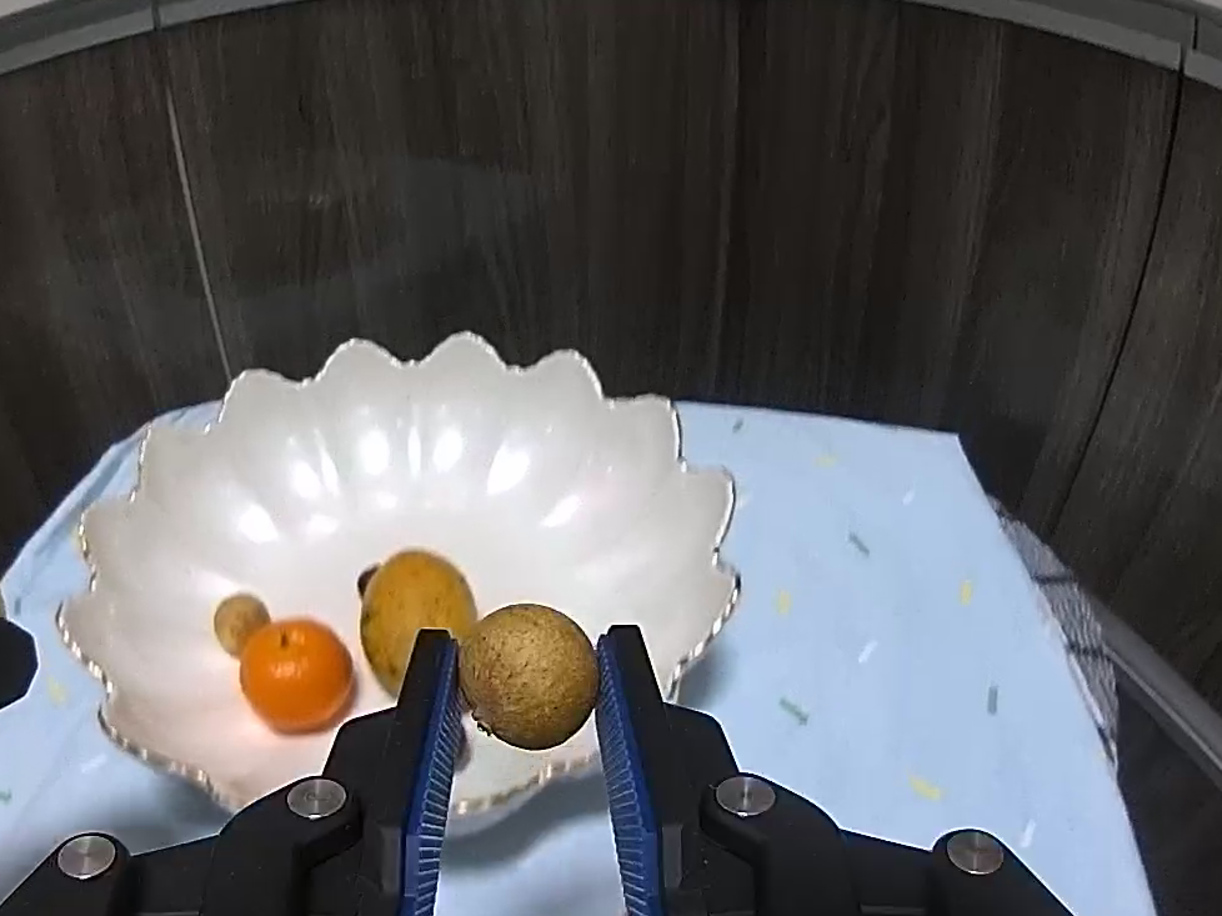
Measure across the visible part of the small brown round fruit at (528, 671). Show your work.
Actual size ≈ 2.2 cm
Edges: (528, 604), (528, 750)
Size in pixels = 750 − 604 = 146 px
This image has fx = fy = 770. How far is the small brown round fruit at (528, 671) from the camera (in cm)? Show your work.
Depth = focal length × actual size ÷ size in pixels = 770 × 2.2 ÷ 146 = 11.6 cm
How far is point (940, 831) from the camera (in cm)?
23.6
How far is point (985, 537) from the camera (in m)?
0.353
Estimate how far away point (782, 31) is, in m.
0.504
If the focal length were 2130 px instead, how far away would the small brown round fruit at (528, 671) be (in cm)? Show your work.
Depth = focal length × actual size ÷ size in pixels = 2130 × 2.2 ÷ 146 = 32.1 cm
